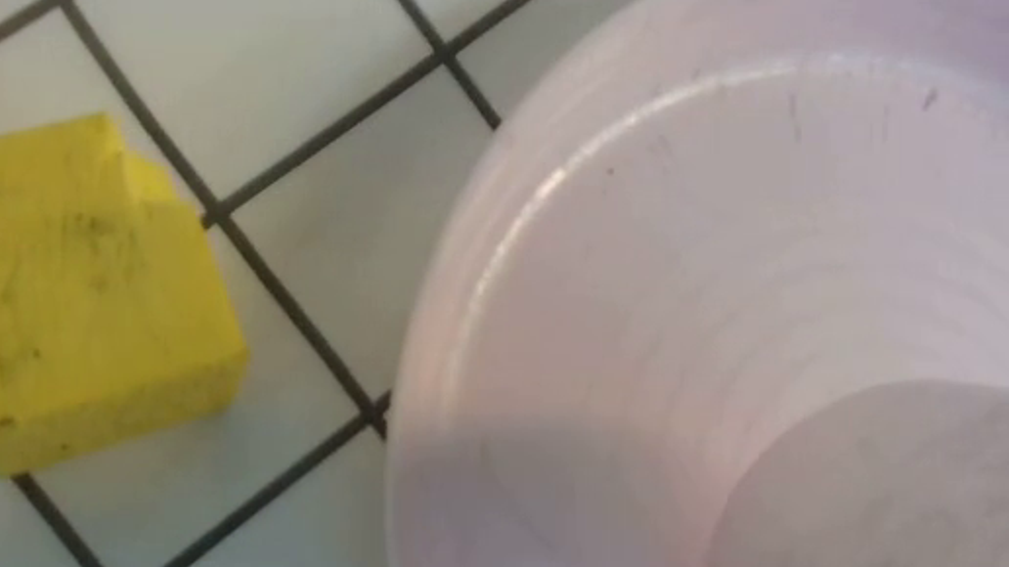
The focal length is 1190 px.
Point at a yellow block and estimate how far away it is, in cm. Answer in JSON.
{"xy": [61, 290], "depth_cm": 15.2}
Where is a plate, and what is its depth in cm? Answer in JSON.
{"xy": [579, 358], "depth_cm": 19.3}
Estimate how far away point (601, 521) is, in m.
0.19
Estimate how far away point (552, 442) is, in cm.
19.0
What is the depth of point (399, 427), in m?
0.18
